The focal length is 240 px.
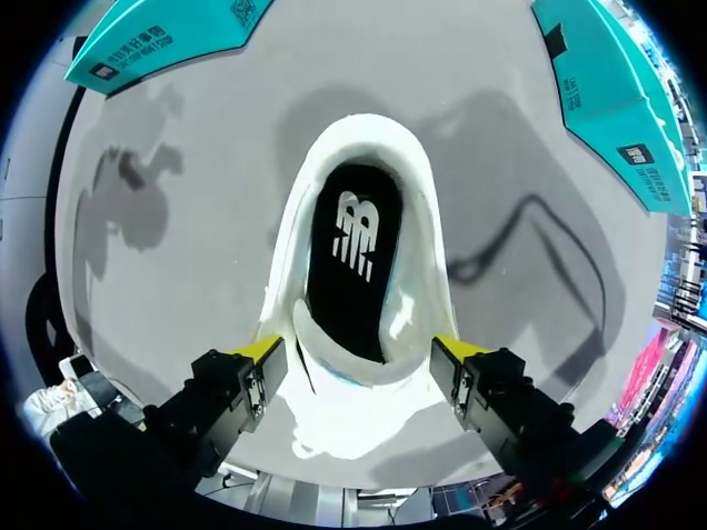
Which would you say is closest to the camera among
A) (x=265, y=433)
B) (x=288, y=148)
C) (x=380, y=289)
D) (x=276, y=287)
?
(x=276, y=287)

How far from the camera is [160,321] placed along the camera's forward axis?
0.724 feet

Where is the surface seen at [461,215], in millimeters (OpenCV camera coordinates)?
(96, -44, 191)

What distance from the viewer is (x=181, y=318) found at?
0.22 meters

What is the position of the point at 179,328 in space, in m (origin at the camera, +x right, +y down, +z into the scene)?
(-0.209, 0.079, 0.220)

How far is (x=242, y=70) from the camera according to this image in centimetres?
16.7

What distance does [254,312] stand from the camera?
212 millimetres

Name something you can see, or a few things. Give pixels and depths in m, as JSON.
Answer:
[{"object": "dark insole", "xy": [355, 249], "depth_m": 0.160}]

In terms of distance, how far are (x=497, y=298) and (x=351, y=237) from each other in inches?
6.34

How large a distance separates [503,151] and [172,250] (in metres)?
0.36

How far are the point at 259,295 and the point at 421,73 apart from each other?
0.27 metres

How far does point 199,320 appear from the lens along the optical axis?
0.711 feet

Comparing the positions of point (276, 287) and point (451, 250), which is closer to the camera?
point (276, 287)

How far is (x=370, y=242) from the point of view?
15.8 cm

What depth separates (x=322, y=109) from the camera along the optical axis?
17.7 cm

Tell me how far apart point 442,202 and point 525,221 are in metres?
0.10

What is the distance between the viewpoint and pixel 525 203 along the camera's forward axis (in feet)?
0.61

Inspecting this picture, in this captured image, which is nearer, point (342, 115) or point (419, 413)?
point (342, 115)
